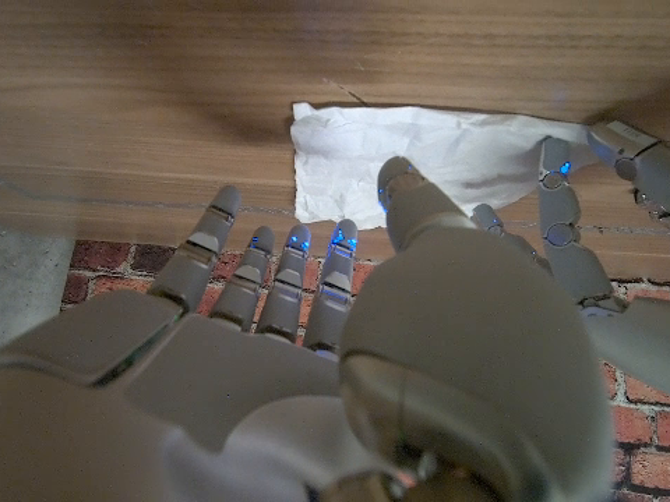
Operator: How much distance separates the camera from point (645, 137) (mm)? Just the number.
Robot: 182
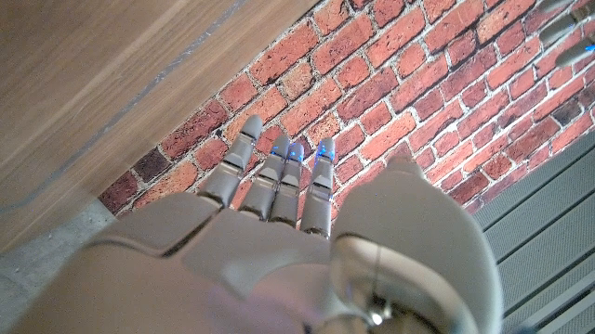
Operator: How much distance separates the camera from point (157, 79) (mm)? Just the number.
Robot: 277
